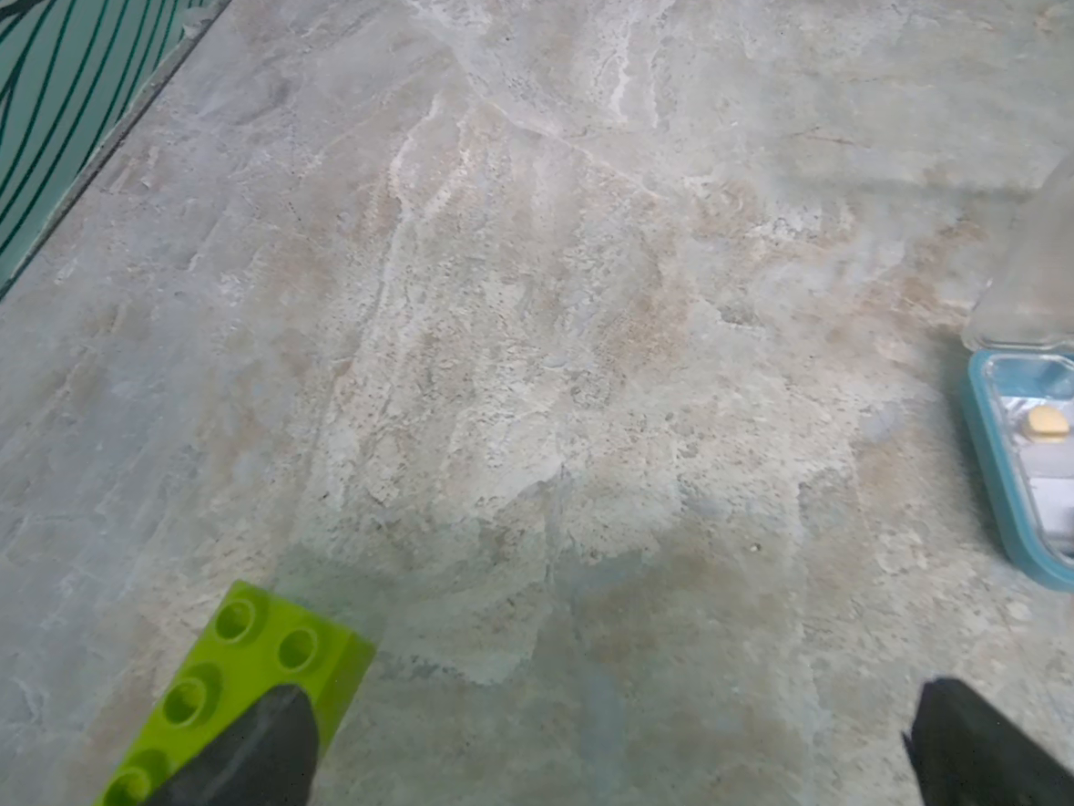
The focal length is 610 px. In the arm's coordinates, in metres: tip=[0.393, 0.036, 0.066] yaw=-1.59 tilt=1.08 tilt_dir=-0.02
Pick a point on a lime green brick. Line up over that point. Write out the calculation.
Lime green brick: pixel (263, 644)
Going straight down, the gripper lands at: (611, 734)
Offset right in the picture ≈ -0.081 m
Offset up in the picture ≈ 0.015 m
Picture right, in the arm's axes = (cos(yaw), sin(yaw)) = (cos(-1.59), sin(-1.59)) = (-0.019, -1.000)
Picture up, in the arm's axes = (-sin(yaw), cos(yaw)) = (1.000, -0.019)
Move = offset right × picture right + offset up × picture up = -0.081 × (-0.019, -1.000) + 0.015 × (1.000, -0.019) = (0.017, 0.081) m
Target = tip + move = (0.393, 0.036) + (0.017, 0.081) = (0.410, 0.117) m
Distance to move = √(0.017² + 0.081²) = 0.083 m
Lined up already (within 0.02 m)? 0.083 ≥ 0.02, so no
